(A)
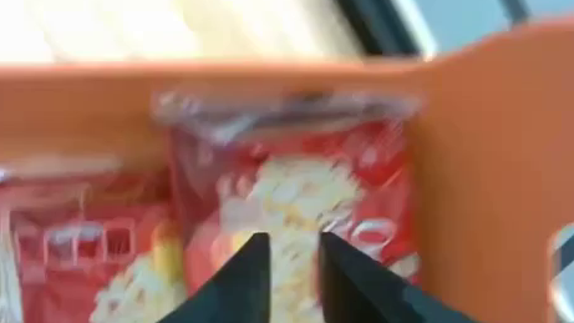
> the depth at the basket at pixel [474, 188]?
around 0.154 m
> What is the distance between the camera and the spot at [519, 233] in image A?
around 0.145 m
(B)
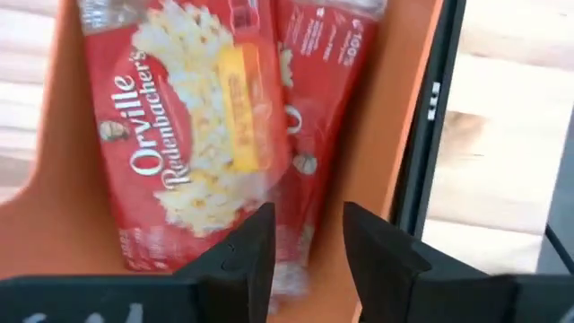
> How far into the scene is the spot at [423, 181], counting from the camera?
around 0.228 m
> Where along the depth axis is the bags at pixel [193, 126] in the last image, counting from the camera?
around 0.150 m
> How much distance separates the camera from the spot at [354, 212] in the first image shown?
around 0.170 m
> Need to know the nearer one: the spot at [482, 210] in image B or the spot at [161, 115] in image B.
the spot at [161, 115] in image B
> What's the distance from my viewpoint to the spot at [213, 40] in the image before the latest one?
around 0.199 m
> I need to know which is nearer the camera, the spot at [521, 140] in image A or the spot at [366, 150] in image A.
the spot at [521, 140] in image A
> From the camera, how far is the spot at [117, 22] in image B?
around 0.144 m
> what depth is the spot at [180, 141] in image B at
around 0.150 m
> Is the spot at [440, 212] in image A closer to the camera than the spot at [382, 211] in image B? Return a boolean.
false
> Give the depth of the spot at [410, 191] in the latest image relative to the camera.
around 0.226 m
